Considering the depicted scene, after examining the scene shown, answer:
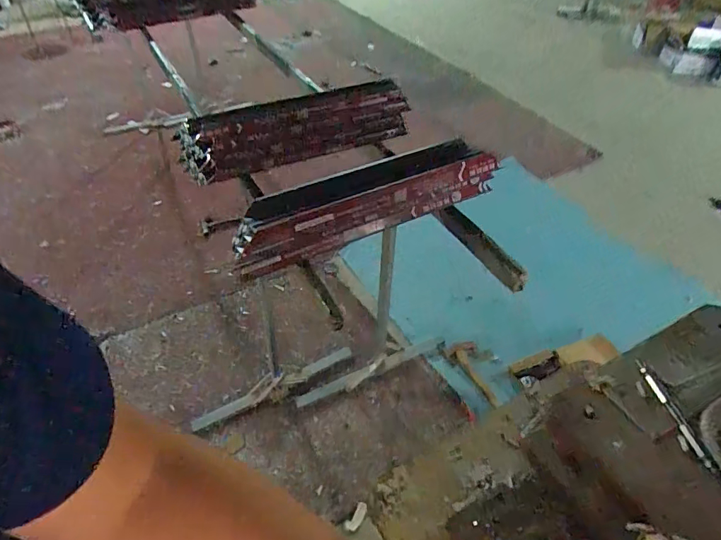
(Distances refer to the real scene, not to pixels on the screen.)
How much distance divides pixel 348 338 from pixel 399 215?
3.219ft

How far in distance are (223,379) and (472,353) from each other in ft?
3.100

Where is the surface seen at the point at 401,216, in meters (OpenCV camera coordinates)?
(0.080, -0.104, 0.894)

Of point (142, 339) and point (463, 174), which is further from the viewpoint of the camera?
point (142, 339)

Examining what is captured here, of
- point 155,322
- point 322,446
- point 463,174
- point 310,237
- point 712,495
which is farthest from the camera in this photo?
point 155,322

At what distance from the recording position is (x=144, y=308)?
1893 mm

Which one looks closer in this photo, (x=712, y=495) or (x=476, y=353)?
(x=712, y=495)

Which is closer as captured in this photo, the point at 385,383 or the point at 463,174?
the point at 463,174

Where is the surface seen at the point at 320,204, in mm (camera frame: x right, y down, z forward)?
(-66, -109, 768)

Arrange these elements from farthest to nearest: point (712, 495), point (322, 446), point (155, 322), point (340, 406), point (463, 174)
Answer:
point (155, 322)
point (340, 406)
point (322, 446)
point (463, 174)
point (712, 495)

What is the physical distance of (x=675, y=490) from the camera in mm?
318

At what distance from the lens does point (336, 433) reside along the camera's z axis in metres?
1.522

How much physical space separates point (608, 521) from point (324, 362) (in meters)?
1.465

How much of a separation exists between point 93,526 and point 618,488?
354 mm

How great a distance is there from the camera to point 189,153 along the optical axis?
0.946 m

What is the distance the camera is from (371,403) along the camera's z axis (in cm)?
169.1

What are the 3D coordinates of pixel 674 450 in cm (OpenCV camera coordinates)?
(22.0, 12.7, 32.3)

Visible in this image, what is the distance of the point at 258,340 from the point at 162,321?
17.64 inches

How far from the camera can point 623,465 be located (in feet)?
1.092

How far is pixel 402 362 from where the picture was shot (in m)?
1.746

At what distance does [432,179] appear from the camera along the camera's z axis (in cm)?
86.7

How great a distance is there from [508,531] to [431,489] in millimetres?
114

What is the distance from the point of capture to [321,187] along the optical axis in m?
0.794
